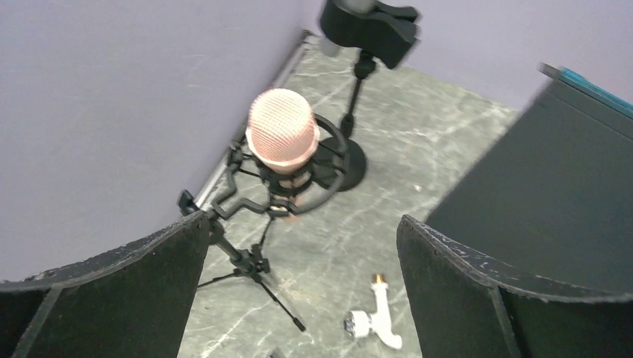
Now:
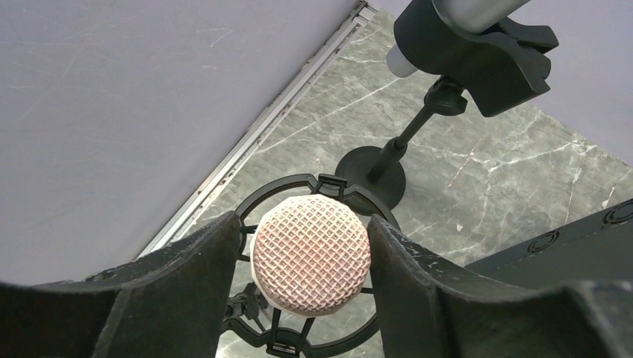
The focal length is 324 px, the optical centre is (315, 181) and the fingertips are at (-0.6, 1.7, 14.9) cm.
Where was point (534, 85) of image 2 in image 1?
[408, 39]
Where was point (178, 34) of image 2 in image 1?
[170, 59]
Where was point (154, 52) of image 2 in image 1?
[154, 73]
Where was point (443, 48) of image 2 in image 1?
[349, 26]
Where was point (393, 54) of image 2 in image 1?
[321, 42]
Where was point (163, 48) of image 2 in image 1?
[159, 70]
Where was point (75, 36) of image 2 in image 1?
[102, 61]
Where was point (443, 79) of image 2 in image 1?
[360, 53]
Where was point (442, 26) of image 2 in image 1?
[344, 13]
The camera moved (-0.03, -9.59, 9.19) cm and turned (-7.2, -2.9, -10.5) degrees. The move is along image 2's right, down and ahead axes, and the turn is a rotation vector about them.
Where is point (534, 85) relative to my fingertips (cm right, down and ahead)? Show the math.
Same point in image 1: (408, 39)
Lens distortion: small
Corrected for the turn = (408, 39) rotated by (7.2, 2.9, 10.5) degrees = (463, 7)
Disparity in y = 7 − 85 = -78 px
Pixels from centre = 7 − 181 = -174 px
Depth = (focal length × move down − pixels from centre × move ahead) / disparity = (324 × (-9.59) − (-174) × 9.19) / (-78) = (-3107.16 − (-1599.06)) / (-78) = -1508.1 / (-78) = 19.3 cm
Right of the camera ≈ 13.2 cm
Down from the camera ≈ -5.8 cm
Offset = (right, down, depth) − fingertips = (13.2, -5.8, 19.3) − (-0.6, 1.7, 14.9) = (13.8, -7.5, 4.4) cm
Would closing now pinch that exact spot? no
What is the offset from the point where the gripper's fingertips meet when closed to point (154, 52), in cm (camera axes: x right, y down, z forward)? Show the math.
Same point in image 1: (154, 73)
Lens distortion: small
Corrected for the turn = (154, 73) rotated by (7.2, 2.9, 10.5) degrees = (192, 1)
Disparity in y = 1 − 52 = -51 px
Pixels from centre = 1 − 181 = -180 px
Depth = (focal length × move down − pixels from centre × move ahead) / disparity = (324 × (-9.59) − (-180) × 9.19) / (-51) = (-3107.16 − (-1654.2)) / (-51) = -1452.96 / (-51) = 28.5 cm
Right of the camera ≈ -14.3 cm
Down from the camera ≈ -11.5 cm
Offset = (right, down, depth) − fingertips = (-14.3, -11.5, 28.5) − (-0.6, 1.7, 14.9) = (-13.7, -13.2, 13.6) cm
Would closing now pinch that exact spot? no
